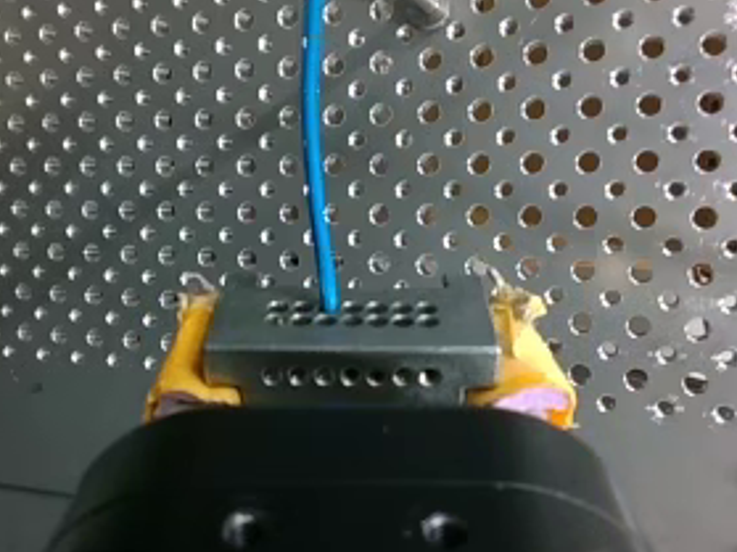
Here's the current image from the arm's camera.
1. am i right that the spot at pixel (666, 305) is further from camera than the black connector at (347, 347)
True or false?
True
